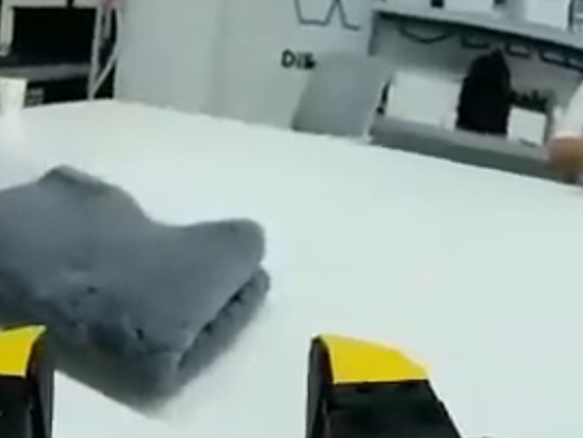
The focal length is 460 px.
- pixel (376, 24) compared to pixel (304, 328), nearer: pixel (304, 328)
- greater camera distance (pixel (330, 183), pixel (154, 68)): pixel (154, 68)
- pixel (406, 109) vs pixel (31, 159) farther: pixel (406, 109)
